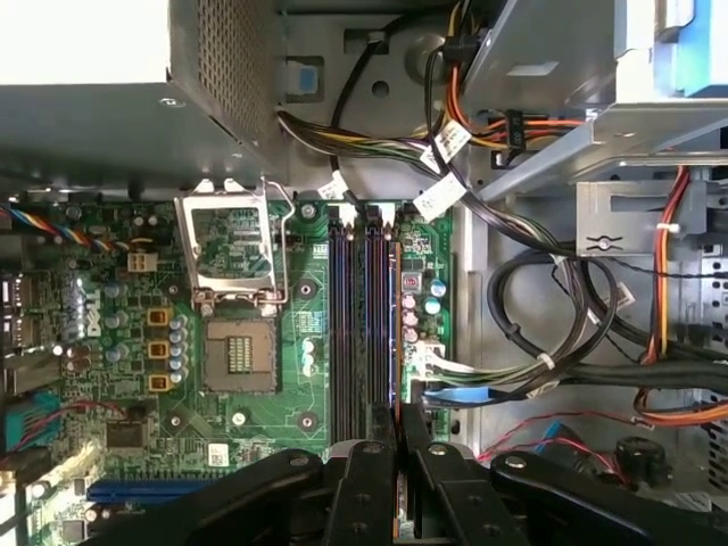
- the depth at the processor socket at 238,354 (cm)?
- ~25.3 cm.
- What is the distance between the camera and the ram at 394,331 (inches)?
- ~9.6 in.
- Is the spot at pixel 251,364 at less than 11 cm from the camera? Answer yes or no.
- No.
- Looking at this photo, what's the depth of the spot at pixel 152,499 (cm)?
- ~25.2 cm.
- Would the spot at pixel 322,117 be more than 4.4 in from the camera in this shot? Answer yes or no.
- Yes.
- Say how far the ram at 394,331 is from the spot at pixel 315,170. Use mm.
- ~102 mm.
